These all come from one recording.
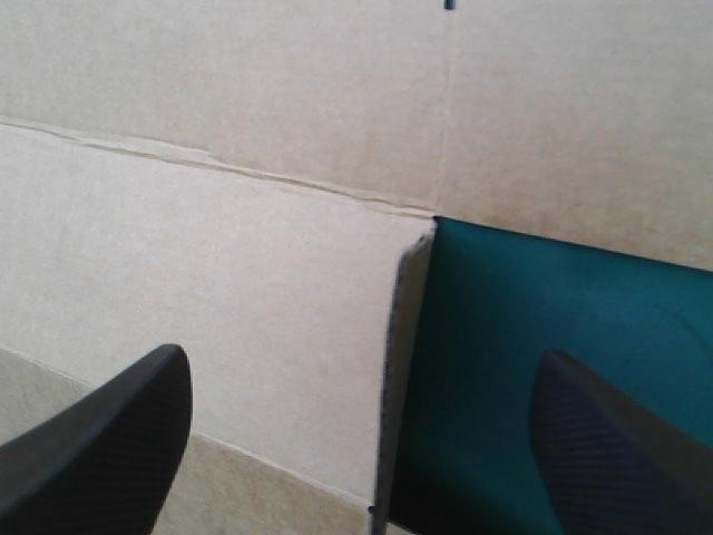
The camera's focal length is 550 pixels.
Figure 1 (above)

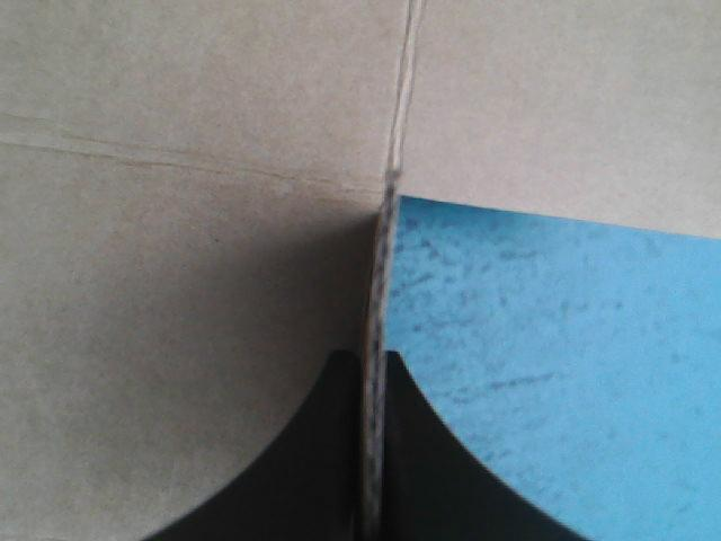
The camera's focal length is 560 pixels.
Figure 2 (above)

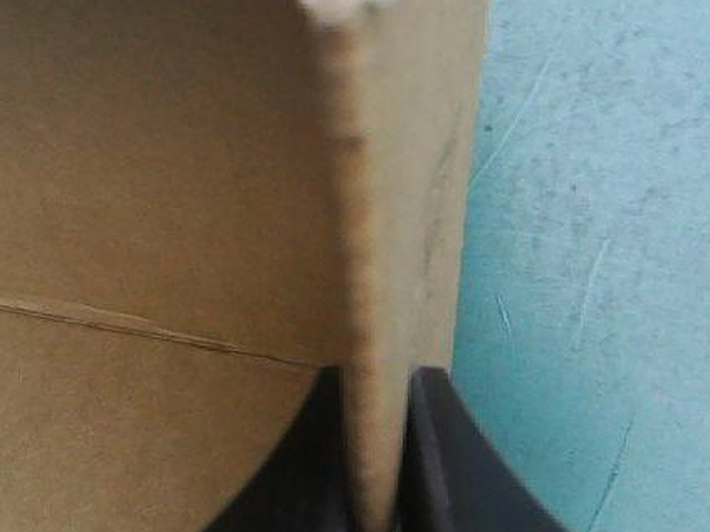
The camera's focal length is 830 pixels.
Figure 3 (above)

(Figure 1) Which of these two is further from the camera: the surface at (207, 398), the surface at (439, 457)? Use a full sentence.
Seen from the camera, of the surface at (207, 398) and the surface at (439, 457) the further one is the surface at (207, 398).
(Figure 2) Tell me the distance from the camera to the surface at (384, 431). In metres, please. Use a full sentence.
Measured from the camera, the surface at (384, 431) is 0.088 meters away.
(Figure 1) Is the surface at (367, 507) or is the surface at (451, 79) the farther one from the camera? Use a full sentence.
Comparing the surface at (451, 79) and the surface at (367, 507), the more distant object is the surface at (367, 507).
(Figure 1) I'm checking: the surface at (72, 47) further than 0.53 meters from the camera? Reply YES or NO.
NO
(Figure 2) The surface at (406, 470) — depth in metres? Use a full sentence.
The camera is separated from the surface at (406, 470) by 0.075 meters.
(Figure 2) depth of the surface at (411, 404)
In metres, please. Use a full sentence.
The depth of the surface at (411, 404) is 0.095 meters.
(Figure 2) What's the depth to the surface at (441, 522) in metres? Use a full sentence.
The surface at (441, 522) lies at roughly 0.062 meters from the camera.
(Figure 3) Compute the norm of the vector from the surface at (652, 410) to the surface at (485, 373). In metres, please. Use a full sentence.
The surface at (652, 410) and the surface at (485, 373) sit about 0.047 meters from each other.
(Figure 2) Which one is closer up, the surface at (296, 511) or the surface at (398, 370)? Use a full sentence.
Comparing how far the surface at (296, 511) and the surface at (398, 370) are from the camera, the nearer is the surface at (296, 511).
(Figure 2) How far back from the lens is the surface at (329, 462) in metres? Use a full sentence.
Looking through the camera, the surface at (329, 462) is about 0.077 meters away.
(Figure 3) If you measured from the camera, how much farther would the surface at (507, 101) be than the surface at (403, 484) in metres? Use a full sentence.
The depth gap between the surface at (403, 484) and the farther surface at (507, 101) is 0.148 meters.
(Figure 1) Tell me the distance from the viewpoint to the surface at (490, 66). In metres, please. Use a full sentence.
The depth of the surface at (490, 66) is 0.152 meters.
